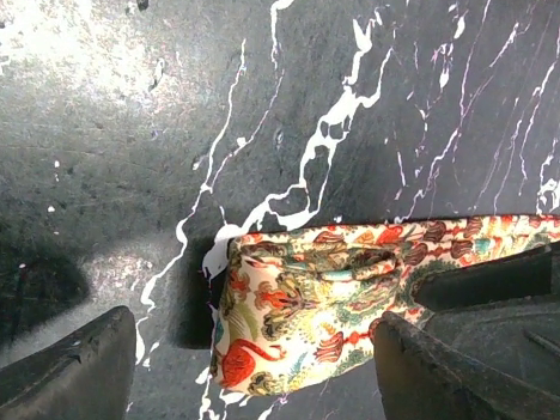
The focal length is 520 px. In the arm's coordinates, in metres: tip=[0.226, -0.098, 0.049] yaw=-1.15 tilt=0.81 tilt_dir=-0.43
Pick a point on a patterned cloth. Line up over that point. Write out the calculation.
Patterned cloth: pixel (317, 279)
Spot straight below the gripper: (185, 277)
Error right in the picture ≈ 0.028 m
Error up in the picture ≈ 0.004 m
Picture right, in the arm's axes = (cos(yaw), sin(yaw)) = (cos(-1.15), sin(-1.15)) = (0.408, -0.913)
Picture up, in the arm's axes = (-sin(yaw), cos(yaw)) = (0.913, 0.408)
Move = error right × picture right + error up × picture up = 0.028 × (0.408, -0.913) + 0.004 × (0.913, 0.408) = (0.015, -0.024) m
Target = tip + move = (0.226, -0.098) + (0.015, -0.024) = (0.241, -0.122) m
Length of the move = √(0.015² + (-0.024)²) = 0.028 m
Already lined up (within 0.02 m)? 0.028 ≥ 0.02, so no
